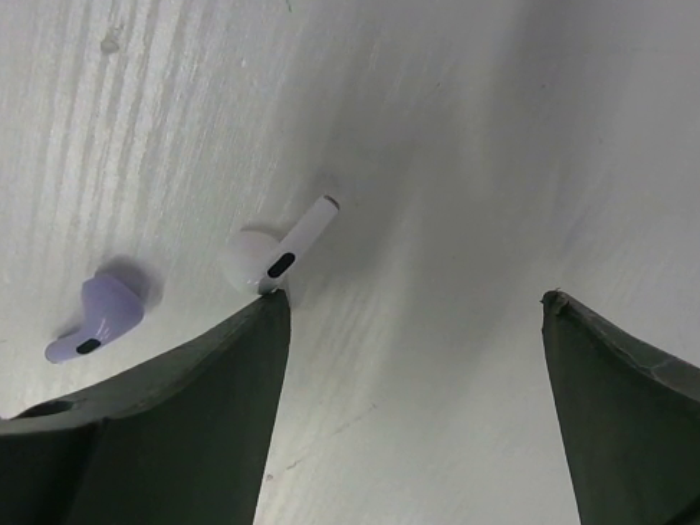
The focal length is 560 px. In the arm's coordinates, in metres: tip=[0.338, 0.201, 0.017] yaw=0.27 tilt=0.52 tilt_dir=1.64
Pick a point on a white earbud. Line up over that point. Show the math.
White earbud: pixel (255, 259)
Spot straight below the gripper: (412, 289)
Gap right in the picture ≈ -0.041 m
Gap up in the picture ≈ 0.011 m
Picture right, in the arm's axes = (cos(yaw), sin(yaw)) = (cos(0.27), sin(0.27)) = (0.964, 0.267)
Picture up, in the arm's axes = (-sin(yaw), cos(yaw)) = (-0.267, 0.964)
Move = gap right × picture right + gap up × picture up = -0.041 × (0.964, 0.267) + 0.011 × (-0.267, 0.964) = (-0.042, 0.000) m
Target = tip + move = (0.338, 0.201) + (-0.042, 0.000) = (0.296, 0.201) m
Length of the move = √((-0.042)² + 0.000²) = 0.042 m
Lined up before moving (within 0.02 m)? 0.042 ≥ 0.02, so no
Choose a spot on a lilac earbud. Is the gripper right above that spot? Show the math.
Lilac earbud: pixel (114, 309)
Spot straight below the gripper: (412, 289)
Gap right in the picture ≈ -0.076 m
Gap up in the picture ≈ 0.003 m
Picture right, in the arm's axes = (cos(yaw), sin(yaw)) = (cos(0.27), sin(0.27)) = (0.964, 0.267)
Picture up, in the arm's axes = (-sin(yaw), cos(yaw)) = (-0.267, 0.964)
Move = gap right × picture right + gap up × picture up = -0.076 × (0.964, 0.267) + 0.003 × (-0.267, 0.964) = (-0.074, -0.017) m
Target = tip + move = (0.338, 0.201) + (-0.074, -0.017) = (0.264, 0.184) m
Length of the move = √((-0.074)² + (-0.017)²) = 0.076 m
Lined up (within 0.02 m)? 0.076 ≥ 0.02, so no
